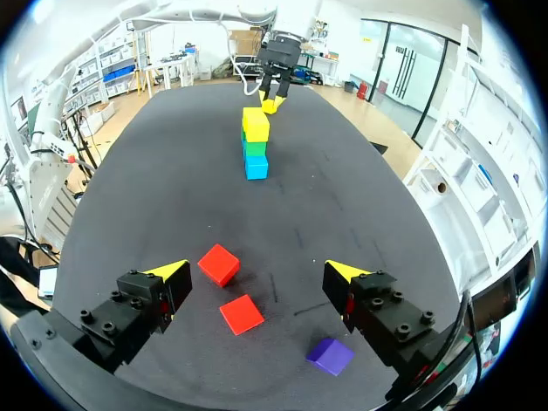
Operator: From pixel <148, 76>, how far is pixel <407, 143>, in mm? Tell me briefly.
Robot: The distance separating pixel <148, 76> and pixel <407, 143> is roughly 4084 millimeters.
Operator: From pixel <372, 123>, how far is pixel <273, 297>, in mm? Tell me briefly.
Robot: The distance separating pixel <372, 123> and pixel <273, 297> is roughly 3377 millimeters.
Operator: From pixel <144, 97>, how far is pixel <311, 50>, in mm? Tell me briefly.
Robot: The distance separating pixel <144, 97> and pixel <311, 50> is roughly 3957 millimeters.
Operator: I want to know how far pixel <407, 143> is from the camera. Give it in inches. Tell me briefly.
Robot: Looking through the camera, pixel <407, 143> is about 98.4 inches away.
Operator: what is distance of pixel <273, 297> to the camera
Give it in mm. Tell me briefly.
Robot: Looking through the camera, pixel <273, 297> is about 181 millimeters away.
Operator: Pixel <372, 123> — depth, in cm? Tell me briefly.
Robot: In camera coordinates, pixel <372, 123> has a depth of 265.9 centimeters.
